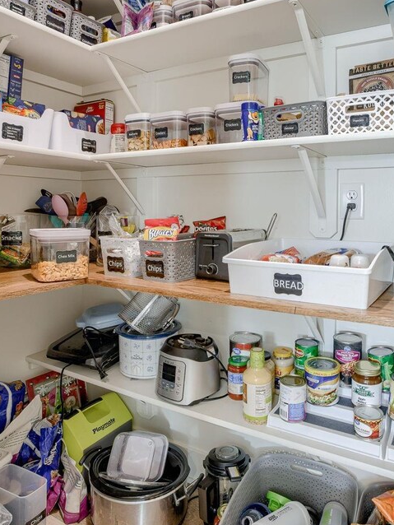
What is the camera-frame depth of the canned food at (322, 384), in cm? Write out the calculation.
Opposite edges: (321, 356), (321, 406)
Real size across the view ≈ 15.5 cm
Size in pixels = 406 - 356 = 50 px
Focal length ≈ 380 px
Distance = focal length · real size / size in pixels = 380 · 15.5 / 50 = 117.8 cm
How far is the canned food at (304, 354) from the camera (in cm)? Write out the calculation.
Opposite edges: (304, 336), (304, 375)
Real size across the view ≈ 13.3 cm
Size in pixels = 375 - 336 = 39 px
Distance = focal length · real size / size in pixels = 380 · 13.3 / 39 = 129.6 cm
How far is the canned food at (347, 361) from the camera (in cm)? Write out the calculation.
Opposite edges: (349, 331), (347, 385)
Real size across the view ≈ 17.6 cm
Size in pixels = √((349 - 347)² + (385 - 331)²) = 54 px
Distance = focal length · real size / size in pixels = 380 · 17.6 / 54 = 123.9 cm
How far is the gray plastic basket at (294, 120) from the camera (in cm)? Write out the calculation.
Opposite edges: (261, 122), (326, 117)
Real size across the view ≈ 19.5 cm
Size in pixels = √((326 - 261)² + (122 - 117)²) = 65 px
Distance = focal length · real size / size in pixels = 380 · 19.5 / 65 = 114.0 cm
